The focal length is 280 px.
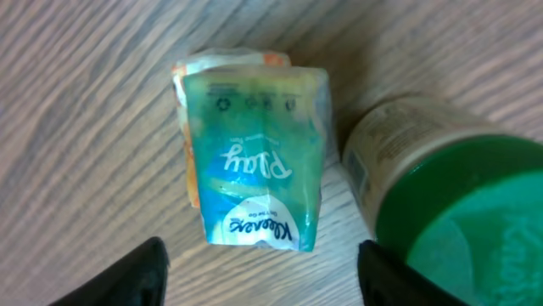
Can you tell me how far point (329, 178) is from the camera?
0.163 meters

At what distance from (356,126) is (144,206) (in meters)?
0.137

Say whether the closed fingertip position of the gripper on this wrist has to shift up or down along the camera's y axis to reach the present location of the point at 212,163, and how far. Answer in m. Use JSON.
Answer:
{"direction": "up", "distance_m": 0.031}

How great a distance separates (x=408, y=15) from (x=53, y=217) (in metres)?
0.238

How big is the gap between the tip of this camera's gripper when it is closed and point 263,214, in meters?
0.018

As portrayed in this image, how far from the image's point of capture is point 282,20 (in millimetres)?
131

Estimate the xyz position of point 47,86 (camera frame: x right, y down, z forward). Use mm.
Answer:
(-118, -35, 145)

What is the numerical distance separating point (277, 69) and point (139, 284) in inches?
3.20

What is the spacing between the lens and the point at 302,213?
0.108 m

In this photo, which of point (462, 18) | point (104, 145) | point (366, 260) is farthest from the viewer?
point (104, 145)

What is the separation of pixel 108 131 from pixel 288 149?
11.4 centimetres

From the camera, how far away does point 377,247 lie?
0.270 feet

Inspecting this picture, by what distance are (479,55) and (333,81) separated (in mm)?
72

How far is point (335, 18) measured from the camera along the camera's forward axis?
130 mm

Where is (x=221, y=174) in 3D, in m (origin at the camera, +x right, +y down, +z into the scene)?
(-0.018, 0.009, 0.104)

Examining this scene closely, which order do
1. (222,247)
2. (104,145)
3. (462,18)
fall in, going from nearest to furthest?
(462,18)
(104,145)
(222,247)

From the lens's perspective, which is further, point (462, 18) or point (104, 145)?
point (104, 145)

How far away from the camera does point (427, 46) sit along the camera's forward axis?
5.25 inches

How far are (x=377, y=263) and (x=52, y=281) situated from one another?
0.238 meters

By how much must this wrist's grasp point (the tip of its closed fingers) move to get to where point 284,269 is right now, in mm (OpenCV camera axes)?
(11, 48, 97)

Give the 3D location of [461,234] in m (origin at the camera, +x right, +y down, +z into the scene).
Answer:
(0.053, 0.023, 0.075)

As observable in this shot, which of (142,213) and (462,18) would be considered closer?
(462,18)

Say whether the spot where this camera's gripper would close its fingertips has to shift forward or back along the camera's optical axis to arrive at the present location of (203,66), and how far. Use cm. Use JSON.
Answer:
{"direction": "forward", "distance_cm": 2.3}

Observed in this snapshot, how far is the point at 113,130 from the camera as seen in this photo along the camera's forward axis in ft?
0.506

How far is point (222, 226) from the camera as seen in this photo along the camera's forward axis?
4.48 inches

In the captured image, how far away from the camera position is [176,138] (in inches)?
6.10
